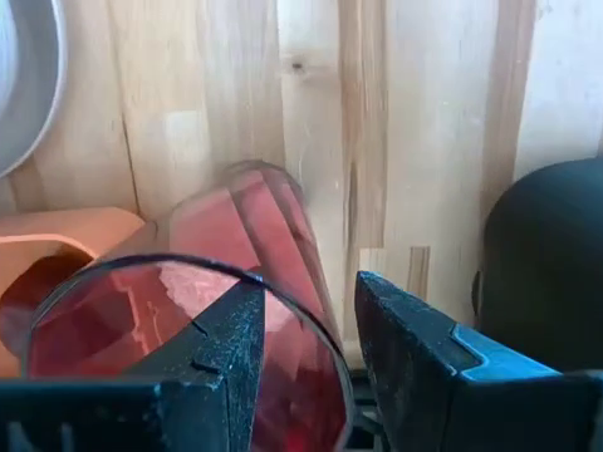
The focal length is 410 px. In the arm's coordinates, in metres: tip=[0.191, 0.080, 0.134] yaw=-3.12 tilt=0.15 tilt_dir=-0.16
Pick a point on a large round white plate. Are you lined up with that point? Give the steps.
Large round white plate: at (4, 148)
Going straight down, the gripper lands at: (336, 182)
Error right in the picture ≈ -0.198 m
Error up in the picture ≈ 0.017 m
Picture right, in the arm's axes = (cos(yaw), sin(yaw)) = (cos(-3.12), sin(-3.12)) = (-1.000, -0.022)
Picture up, in the arm's axes = (-sin(yaw), cos(yaw)) = (0.022, -1.000)
Move = error right * picture right + error up * picture up = -0.198 * (-1.000, -0.022) + 0.017 * (0.022, -1.000) = (0.198, -0.013) m
Target = tip + move = (0.191, 0.080) + (0.198, -0.013) = (0.389, 0.067) m
Distance to move = sqrt(0.198^2 + (-0.013)^2) = 0.198 m
Lined up (within 0.02 m)? 0.198 >= 0.02, so no
